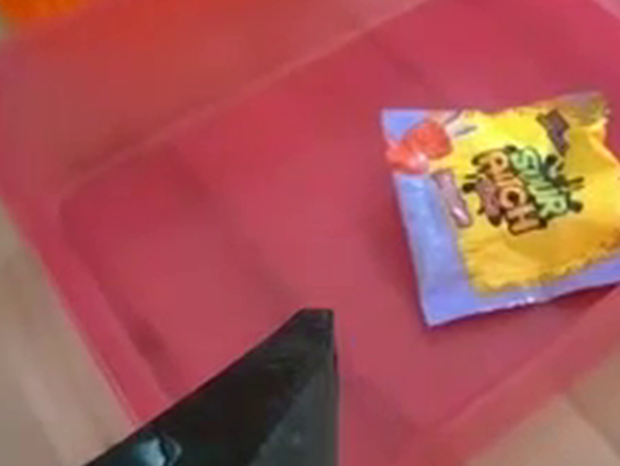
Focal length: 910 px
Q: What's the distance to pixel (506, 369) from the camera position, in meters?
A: It's about 0.290 m away.
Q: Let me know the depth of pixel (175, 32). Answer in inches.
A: Looks like 13.2 in.
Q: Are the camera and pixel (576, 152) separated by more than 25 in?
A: no
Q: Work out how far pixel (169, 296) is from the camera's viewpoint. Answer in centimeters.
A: Approximately 32.2 cm.
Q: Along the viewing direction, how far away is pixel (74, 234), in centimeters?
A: About 34.1 cm from the camera.
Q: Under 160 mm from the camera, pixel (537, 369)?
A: no
